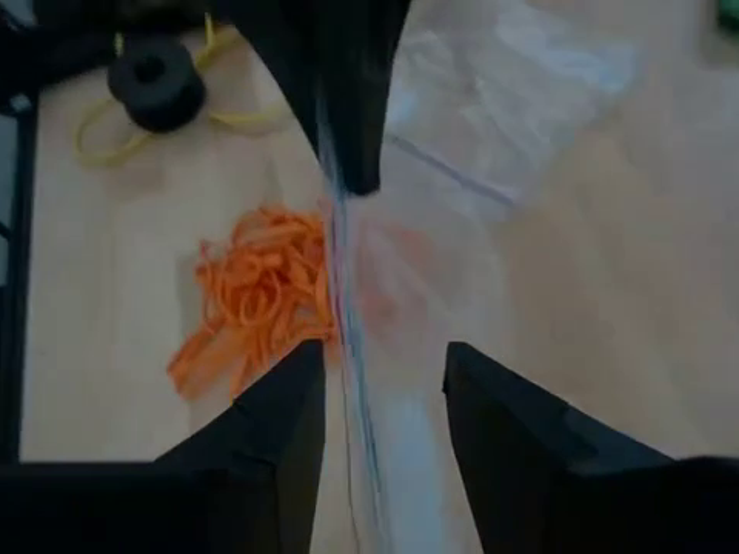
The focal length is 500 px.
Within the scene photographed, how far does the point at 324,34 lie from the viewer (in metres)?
0.14

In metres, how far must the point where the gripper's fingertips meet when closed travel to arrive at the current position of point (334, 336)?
0.19

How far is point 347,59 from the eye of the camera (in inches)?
5.69

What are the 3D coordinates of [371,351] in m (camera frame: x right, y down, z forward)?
(0.001, 0.043, 0.292)

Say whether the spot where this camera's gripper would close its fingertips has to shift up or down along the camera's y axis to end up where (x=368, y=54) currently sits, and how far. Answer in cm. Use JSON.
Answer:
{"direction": "up", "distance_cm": 8.6}

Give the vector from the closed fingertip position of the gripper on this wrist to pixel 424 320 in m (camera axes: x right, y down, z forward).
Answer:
(0.029, 0.006, 0.186)

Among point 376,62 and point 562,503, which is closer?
point 562,503

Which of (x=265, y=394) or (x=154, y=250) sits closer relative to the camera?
(x=265, y=394)

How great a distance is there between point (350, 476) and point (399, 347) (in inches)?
2.98

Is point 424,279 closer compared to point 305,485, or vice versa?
point 305,485

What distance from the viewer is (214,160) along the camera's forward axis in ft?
1.22

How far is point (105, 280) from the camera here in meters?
0.34

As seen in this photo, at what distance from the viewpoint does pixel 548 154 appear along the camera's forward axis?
0.33 meters

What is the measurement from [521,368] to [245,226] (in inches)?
7.61

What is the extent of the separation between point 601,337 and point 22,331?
1.232 feet

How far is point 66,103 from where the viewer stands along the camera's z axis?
16.87 inches

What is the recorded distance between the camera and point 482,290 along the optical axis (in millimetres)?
297

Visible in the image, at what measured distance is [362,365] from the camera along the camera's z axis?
0.29 meters

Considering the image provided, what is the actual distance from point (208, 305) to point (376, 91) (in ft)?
0.66

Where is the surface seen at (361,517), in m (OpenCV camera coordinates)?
(-0.005, 0.124, 0.257)

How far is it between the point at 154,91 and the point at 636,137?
1.093ft

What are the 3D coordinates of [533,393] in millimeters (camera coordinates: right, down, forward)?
(25, 18, 78)

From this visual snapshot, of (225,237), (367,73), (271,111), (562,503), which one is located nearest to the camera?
(562,503)

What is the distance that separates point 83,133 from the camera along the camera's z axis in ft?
1.34

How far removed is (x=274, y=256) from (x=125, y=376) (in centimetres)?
12.6

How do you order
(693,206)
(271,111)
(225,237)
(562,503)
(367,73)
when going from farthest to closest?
(271,111), (225,237), (693,206), (367,73), (562,503)

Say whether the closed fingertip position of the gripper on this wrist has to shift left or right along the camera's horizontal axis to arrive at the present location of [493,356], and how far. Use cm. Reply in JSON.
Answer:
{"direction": "right", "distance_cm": 6.5}
